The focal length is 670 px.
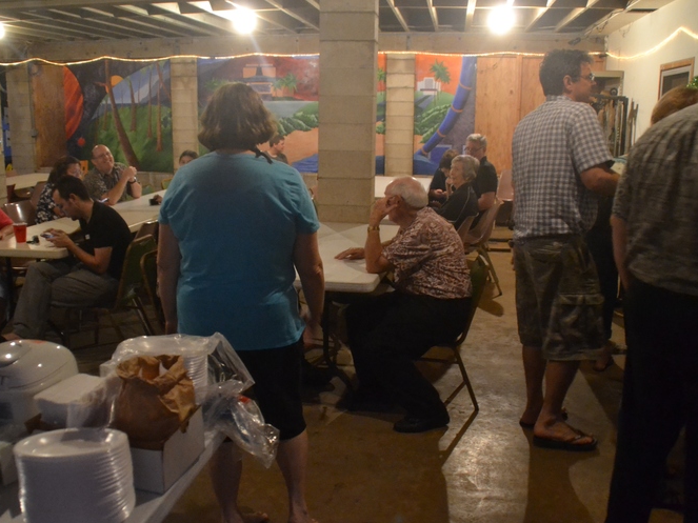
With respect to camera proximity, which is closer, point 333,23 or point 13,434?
point 13,434

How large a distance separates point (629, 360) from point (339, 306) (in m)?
2.09

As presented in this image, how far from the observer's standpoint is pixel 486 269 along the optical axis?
3428 mm

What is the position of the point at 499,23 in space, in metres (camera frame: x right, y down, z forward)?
(2.16, -3.41, 9.65)

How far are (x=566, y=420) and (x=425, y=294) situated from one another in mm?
1000

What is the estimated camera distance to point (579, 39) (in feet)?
34.0

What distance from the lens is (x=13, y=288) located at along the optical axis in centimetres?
423

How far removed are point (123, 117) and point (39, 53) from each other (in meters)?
2.15

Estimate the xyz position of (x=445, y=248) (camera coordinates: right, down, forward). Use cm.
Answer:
(47, -6, 326)

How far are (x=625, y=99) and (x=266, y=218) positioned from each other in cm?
756

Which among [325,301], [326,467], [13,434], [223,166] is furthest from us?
[325,301]

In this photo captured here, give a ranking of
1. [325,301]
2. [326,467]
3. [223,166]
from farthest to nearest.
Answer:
[325,301] > [326,467] > [223,166]

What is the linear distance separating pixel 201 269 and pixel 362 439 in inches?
63.2

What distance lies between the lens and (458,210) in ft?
17.3

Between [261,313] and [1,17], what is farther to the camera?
[1,17]

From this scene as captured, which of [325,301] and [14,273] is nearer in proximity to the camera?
[325,301]

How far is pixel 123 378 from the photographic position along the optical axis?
1.29m

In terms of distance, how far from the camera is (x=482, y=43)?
10.7m

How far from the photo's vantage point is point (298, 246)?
2013mm

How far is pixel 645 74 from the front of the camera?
8283 mm

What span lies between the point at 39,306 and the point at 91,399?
114 inches

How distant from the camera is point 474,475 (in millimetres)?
2916

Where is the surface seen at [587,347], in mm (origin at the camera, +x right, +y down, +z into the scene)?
(1024, 370, 2898)
